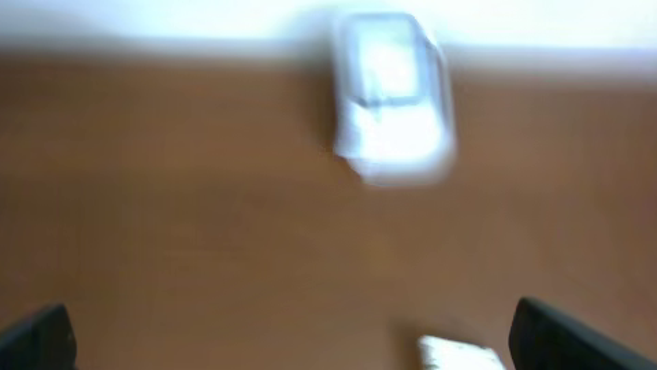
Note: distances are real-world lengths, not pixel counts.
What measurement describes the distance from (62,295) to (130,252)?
0.066 m

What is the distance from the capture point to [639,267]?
0.469m

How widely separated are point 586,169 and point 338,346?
1.091ft

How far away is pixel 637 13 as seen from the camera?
488 millimetres

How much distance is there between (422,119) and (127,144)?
0.291 meters

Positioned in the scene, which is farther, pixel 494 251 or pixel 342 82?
pixel 494 251

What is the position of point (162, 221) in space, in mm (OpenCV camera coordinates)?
(-158, 34, 412)

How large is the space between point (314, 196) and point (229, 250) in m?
0.098

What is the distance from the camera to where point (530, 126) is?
20.20 inches

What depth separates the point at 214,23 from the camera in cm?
46.5

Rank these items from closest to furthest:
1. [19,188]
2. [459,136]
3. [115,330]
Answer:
[115,330] < [19,188] < [459,136]

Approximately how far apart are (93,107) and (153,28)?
0.107 m

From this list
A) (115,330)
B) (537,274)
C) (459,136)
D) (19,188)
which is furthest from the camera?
(459,136)

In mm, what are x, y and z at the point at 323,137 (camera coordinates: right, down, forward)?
(-6, -50, 470)

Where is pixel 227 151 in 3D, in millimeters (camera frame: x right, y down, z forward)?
(-103, -35, 448)

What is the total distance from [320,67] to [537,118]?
0.830ft

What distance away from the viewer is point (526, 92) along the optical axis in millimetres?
530

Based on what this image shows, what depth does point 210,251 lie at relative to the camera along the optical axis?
0.409 meters

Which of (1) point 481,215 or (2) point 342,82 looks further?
(1) point 481,215

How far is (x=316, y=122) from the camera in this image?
476 millimetres

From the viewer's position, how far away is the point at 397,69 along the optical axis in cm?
42.0

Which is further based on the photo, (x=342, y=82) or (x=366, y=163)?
(x=366, y=163)

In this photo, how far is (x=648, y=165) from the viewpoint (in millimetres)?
518
